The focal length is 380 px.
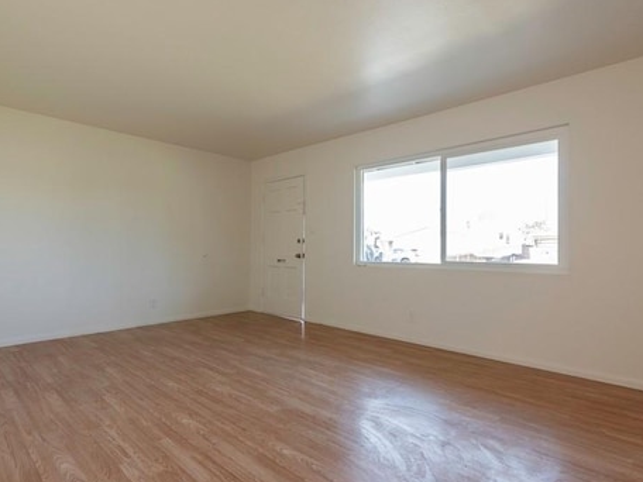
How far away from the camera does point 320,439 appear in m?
2.13

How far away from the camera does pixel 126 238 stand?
16.8 ft

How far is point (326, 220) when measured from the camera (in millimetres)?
5283

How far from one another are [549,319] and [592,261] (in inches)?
23.7

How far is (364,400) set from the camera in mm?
2660

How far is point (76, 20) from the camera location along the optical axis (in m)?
2.53

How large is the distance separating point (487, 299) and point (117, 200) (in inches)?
181

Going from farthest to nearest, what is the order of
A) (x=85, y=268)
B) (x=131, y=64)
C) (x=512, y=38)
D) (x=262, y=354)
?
1. (x=85, y=268)
2. (x=262, y=354)
3. (x=131, y=64)
4. (x=512, y=38)

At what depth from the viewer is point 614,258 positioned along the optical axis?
292 centimetres

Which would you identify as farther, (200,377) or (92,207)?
(92,207)

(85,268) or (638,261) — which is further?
(85,268)

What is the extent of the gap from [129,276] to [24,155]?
1770 millimetres

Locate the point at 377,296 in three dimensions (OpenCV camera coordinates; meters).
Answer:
(0.69, 0.68, 4.62)

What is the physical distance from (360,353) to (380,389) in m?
0.99

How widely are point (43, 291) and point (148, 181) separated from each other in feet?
6.02

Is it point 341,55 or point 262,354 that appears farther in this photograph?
point 262,354

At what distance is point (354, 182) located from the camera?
4.90 m

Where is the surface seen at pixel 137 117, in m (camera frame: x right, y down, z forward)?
(-2.06, -1.38, 4.40)

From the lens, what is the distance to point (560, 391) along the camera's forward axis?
2.77m

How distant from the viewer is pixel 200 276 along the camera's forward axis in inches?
232

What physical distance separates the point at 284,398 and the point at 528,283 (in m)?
2.35

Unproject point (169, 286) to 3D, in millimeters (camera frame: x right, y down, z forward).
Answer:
(-2161, 664, 5533)

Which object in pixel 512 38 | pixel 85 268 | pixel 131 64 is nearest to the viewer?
pixel 512 38
